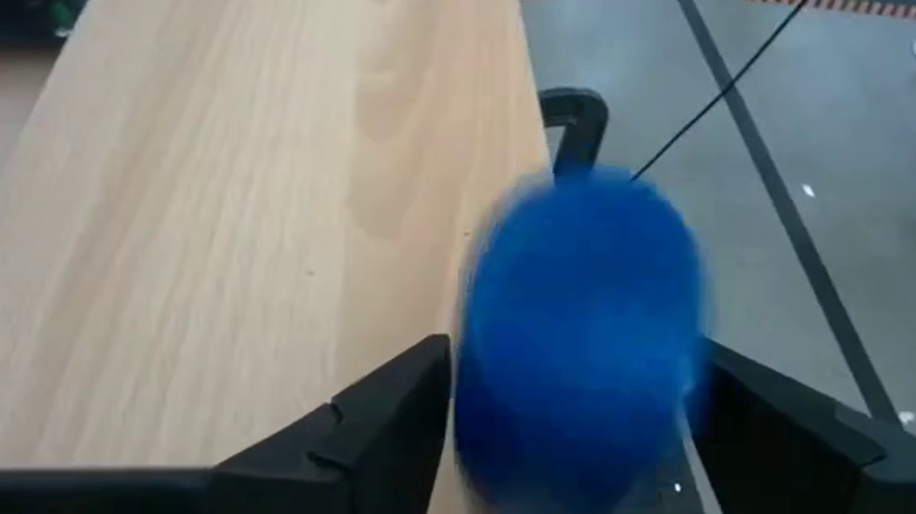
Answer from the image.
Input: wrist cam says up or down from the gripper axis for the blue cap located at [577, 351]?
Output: Up.
